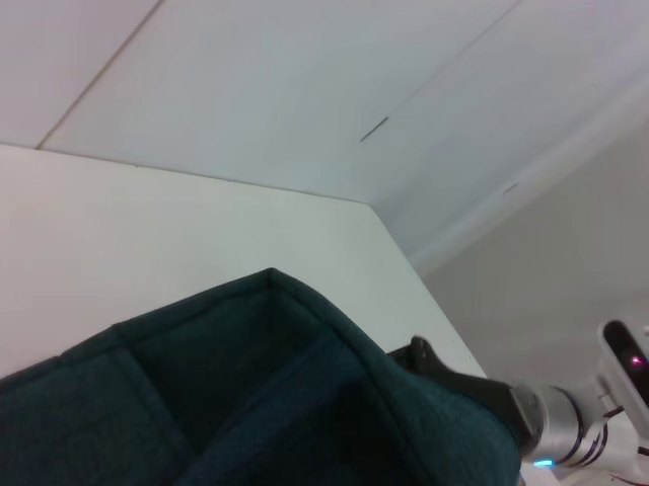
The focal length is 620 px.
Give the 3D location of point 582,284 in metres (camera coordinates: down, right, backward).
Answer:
(0.090, 0.618, -1.459)

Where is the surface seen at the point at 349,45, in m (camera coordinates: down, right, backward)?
(-0.176, 0.027, -0.543)

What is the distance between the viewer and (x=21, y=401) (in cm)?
32.5

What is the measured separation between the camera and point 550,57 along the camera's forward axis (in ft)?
2.561

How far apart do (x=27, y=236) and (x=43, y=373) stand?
0.103m

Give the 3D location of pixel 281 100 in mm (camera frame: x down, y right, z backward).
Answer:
(-134, -34, -572)

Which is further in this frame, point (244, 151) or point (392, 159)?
point (392, 159)

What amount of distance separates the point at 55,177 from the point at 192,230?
0.132m

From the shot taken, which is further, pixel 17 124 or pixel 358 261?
pixel 358 261

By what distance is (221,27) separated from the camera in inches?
17.53

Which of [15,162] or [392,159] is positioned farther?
[392,159]

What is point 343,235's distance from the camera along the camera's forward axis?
32.48 inches

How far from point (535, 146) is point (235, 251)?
2.393ft

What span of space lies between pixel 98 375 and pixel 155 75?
224 mm

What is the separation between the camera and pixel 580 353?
1469 mm

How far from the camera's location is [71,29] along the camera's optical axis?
1.245 feet

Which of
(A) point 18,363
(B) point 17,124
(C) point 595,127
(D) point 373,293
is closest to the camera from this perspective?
(A) point 18,363

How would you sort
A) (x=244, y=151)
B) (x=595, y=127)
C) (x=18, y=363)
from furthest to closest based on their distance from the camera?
(x=595, y=127)
(x=244, y=151)
(x=18, y=363)

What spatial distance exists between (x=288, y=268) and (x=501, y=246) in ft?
3.264

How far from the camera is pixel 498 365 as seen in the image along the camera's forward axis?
60.27 inches

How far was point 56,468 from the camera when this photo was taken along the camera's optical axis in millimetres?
308

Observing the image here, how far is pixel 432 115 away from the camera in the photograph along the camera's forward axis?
774 mm

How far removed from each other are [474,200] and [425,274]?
387 millimetres
